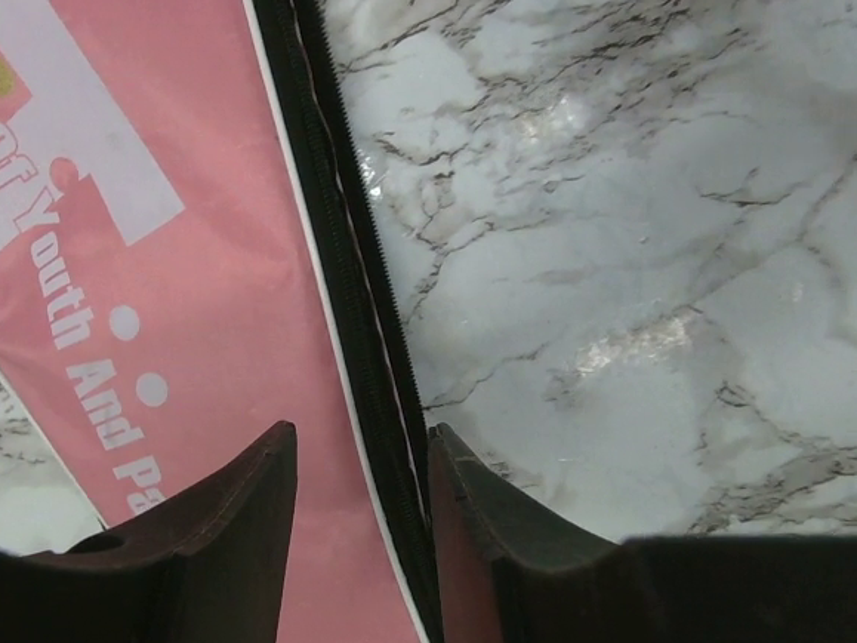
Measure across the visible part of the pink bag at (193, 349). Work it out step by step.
Physical size ~ 14.4 cm
Opposite edges: (19, 395), (390, 299)
Size in the image = sqrt((390 - 19)**2 + (395 - 299)**2) = 383 px
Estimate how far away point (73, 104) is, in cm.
18.1
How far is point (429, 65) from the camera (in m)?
0.195
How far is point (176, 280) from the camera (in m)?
0.188
